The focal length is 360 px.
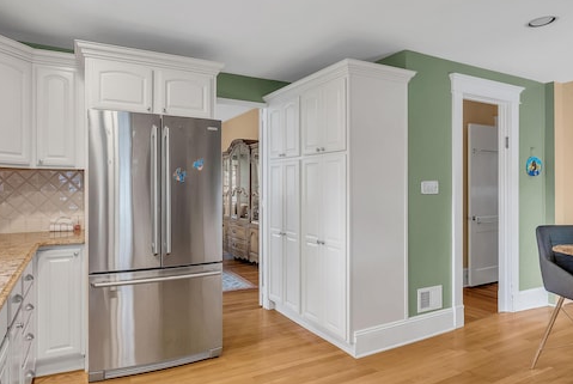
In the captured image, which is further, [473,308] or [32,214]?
[473,308]

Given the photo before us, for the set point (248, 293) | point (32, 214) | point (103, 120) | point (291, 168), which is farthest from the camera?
point (248, 293)

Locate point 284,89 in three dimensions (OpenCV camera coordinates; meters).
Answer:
(-0.04, -1.02, 3.53)

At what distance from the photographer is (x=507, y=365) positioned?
9.30 feet

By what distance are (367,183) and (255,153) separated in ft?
9.88

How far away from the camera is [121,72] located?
2.42m

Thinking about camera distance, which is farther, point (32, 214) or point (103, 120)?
point (32, 214)

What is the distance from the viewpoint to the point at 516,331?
11.5 feet

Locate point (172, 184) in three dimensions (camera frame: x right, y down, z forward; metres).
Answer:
(-0.83, -0.05, 2.53)

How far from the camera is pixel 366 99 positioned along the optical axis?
2.90m

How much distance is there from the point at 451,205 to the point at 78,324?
3261mm

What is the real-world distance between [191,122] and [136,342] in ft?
5.29

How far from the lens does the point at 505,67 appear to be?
12.3 feet

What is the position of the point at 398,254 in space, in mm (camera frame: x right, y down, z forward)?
(921, 515, 3121)

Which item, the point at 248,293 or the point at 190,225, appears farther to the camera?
the point at 248,293

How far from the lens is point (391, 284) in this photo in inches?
122

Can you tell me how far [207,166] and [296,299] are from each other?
1.62 meters

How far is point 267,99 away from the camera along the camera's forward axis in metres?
3.82

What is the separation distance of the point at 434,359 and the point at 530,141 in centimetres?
270

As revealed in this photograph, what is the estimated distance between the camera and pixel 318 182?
3175 mm

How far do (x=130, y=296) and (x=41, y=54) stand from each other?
1883 mm

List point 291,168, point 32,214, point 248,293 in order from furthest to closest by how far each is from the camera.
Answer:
point 248,293 → point 291,168 → point 32,214

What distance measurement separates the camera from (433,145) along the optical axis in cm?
336
